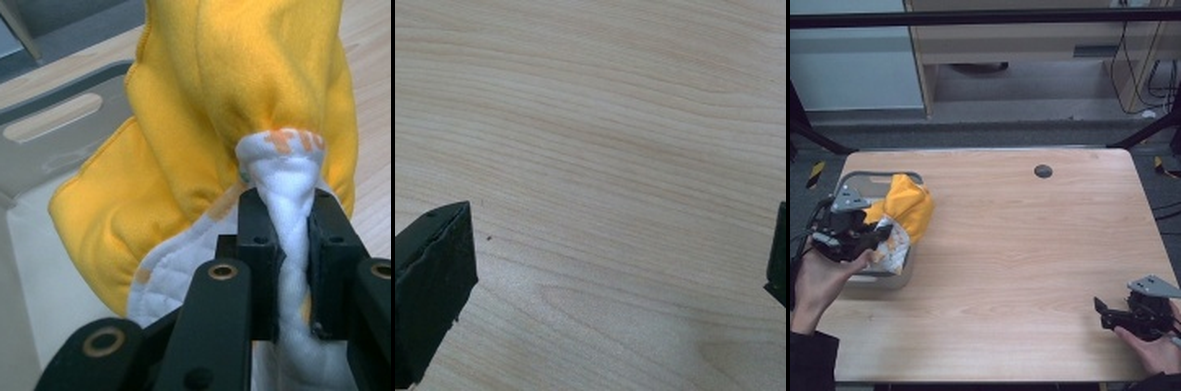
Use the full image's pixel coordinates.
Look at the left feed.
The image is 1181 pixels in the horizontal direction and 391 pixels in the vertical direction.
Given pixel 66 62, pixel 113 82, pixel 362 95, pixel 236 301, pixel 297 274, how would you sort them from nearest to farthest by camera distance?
1. pixel 236 301
2. pixel 297 274
3. pixel 113 82
4. pixel 362 95
5. pixel 66 62

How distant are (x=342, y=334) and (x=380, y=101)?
0.343m

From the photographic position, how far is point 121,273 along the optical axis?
155mm

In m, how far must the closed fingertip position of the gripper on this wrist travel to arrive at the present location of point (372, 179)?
0.242

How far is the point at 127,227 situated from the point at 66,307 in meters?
0.189

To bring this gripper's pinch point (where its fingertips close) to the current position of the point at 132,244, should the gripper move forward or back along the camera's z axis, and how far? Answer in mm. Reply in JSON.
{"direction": "forward", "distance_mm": 39}

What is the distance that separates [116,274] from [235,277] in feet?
0.317

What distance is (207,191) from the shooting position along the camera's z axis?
0.412 feet

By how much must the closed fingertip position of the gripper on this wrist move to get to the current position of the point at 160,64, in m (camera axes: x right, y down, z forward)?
(-0.039, -0.056, 0.022)

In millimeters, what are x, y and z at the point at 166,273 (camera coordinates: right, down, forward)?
(-10, 28, 131)

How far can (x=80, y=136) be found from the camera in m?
0.345

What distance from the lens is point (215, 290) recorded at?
6.7 cm

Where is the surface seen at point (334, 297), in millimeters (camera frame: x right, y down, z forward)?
(31, 23, 75)

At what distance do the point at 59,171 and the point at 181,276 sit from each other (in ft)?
0.908

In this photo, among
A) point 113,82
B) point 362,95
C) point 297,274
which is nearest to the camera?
point 297,274

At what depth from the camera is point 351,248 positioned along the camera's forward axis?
0.072m

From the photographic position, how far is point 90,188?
185mm

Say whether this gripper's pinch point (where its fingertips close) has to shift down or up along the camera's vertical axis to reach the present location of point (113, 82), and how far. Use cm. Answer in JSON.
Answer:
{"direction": "up", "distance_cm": 10.5}

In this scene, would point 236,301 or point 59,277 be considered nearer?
point 236,301

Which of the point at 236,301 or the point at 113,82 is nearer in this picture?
the point at 236,301

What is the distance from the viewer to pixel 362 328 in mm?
67

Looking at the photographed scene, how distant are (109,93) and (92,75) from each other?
0.021 meters

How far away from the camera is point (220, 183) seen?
0.123 meters

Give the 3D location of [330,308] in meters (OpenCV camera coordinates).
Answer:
(0.030, 0.025, 0.076)

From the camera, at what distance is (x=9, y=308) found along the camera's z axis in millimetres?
293

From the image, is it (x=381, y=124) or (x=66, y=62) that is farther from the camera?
(x=66, y=62)

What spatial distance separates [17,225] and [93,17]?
4.611ft
